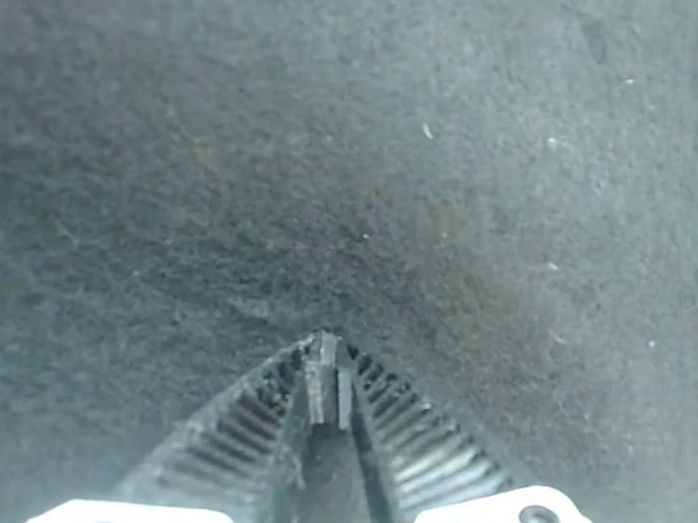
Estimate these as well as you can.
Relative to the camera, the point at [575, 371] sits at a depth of 6 inches.
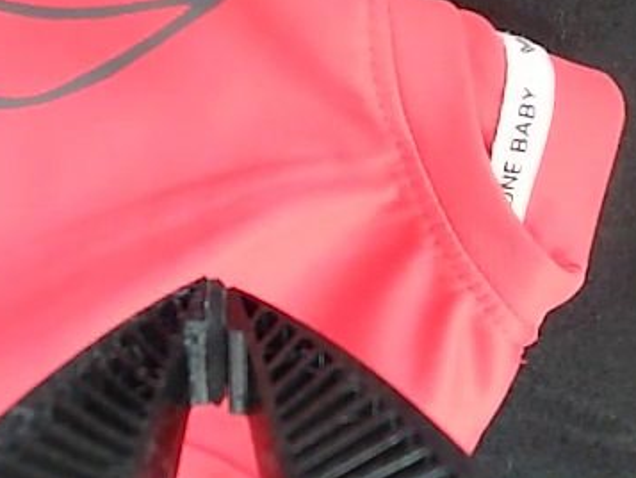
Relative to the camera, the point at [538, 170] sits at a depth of 7 inches.
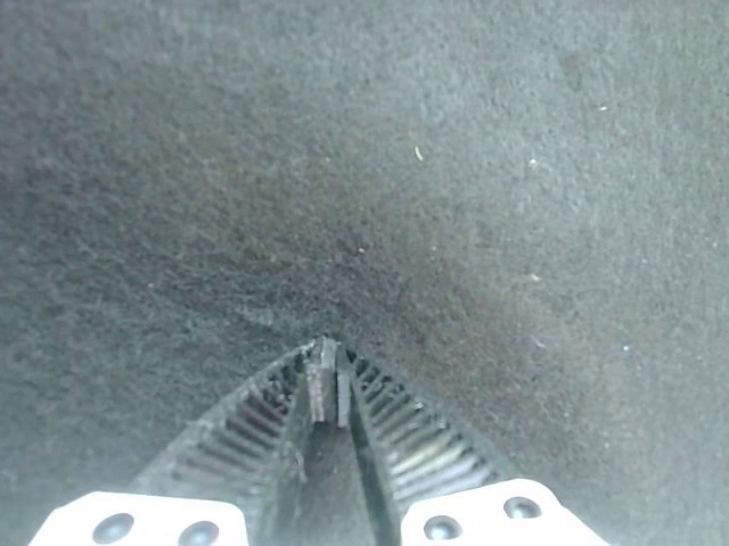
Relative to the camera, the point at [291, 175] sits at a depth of 5 inches.
